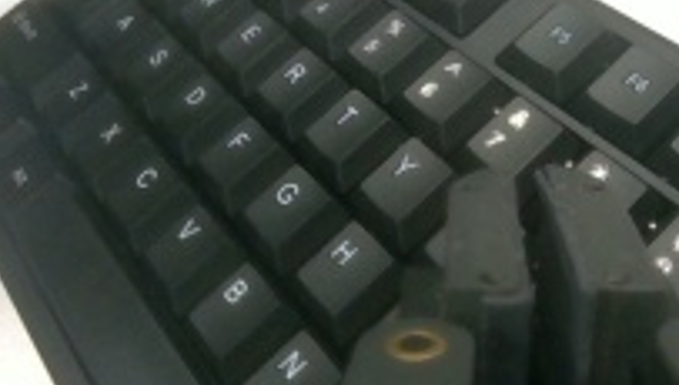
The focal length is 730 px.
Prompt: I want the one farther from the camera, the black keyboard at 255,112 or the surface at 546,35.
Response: The black keyboard at 255,112

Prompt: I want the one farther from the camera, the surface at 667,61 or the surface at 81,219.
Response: The surface at 81,219

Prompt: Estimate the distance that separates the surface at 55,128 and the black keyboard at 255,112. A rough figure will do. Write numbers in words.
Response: Five centimetres

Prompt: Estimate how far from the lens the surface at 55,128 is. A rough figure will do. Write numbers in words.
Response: Eighteen centimetres

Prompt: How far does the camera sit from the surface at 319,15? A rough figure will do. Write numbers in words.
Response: Sixteen centimetres

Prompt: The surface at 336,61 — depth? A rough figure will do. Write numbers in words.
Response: Sixteen centimetres

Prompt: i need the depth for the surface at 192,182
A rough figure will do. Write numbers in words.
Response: Sixteen centimetres

